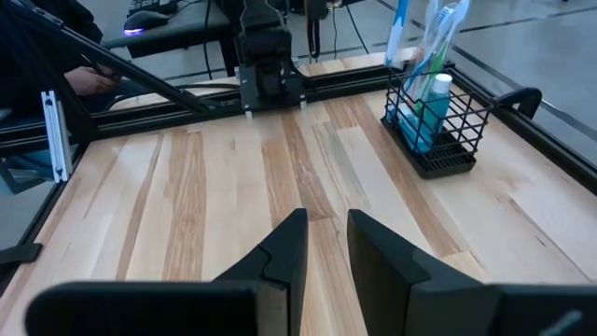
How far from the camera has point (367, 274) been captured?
0.080 m

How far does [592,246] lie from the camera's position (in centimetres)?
32.4

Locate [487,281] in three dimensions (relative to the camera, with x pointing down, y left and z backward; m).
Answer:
(0.116, -0.194, -0.307)

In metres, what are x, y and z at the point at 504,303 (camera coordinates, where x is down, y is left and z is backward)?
(0.015, -0.023, -0.034)

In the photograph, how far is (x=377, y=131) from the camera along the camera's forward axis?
0.514 metres

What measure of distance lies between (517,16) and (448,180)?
157.53 inches

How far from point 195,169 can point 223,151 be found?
5.6cm

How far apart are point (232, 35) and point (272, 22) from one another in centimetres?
45.8

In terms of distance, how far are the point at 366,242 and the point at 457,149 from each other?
0.421 metres

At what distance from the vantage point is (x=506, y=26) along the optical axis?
311.4cm

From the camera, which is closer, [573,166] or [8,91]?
[573,166]

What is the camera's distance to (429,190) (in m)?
0.406

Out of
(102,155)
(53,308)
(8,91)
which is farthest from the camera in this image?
(8,91)

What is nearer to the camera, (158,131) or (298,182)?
(298,182)

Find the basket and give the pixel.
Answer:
[437, 118]

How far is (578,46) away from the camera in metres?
2.610

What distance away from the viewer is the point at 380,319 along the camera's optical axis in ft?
0.237

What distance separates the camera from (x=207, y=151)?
20.35 inches
